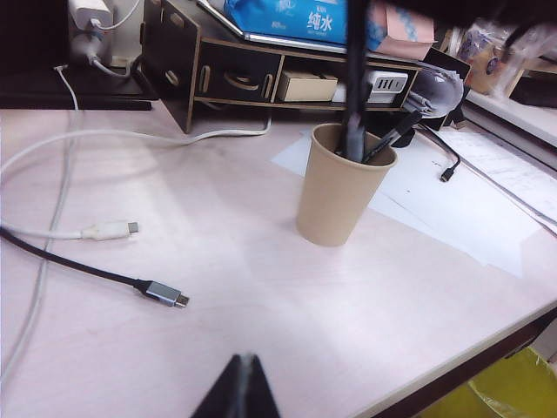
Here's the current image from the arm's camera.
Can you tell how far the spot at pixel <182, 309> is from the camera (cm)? 26.4 centimeters
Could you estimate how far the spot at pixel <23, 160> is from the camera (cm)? 34.8 centimeters
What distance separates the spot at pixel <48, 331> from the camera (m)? 0.228 meters
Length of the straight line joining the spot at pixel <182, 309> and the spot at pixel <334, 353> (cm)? 10.6 centimeters
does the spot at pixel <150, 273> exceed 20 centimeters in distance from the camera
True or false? True
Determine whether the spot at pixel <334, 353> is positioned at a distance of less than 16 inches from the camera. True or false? True
